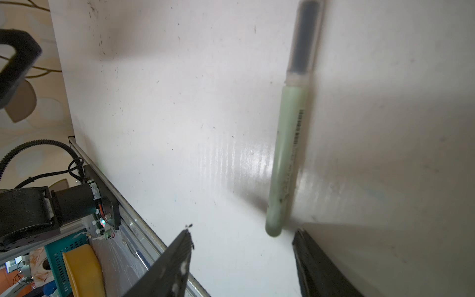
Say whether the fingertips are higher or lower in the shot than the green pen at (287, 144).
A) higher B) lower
B)
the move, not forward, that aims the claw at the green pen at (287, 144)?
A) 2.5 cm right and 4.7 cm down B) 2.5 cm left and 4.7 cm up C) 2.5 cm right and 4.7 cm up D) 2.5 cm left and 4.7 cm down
C)
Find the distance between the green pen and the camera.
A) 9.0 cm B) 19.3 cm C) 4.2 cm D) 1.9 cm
A)
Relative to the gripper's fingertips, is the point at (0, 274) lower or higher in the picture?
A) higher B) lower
B)
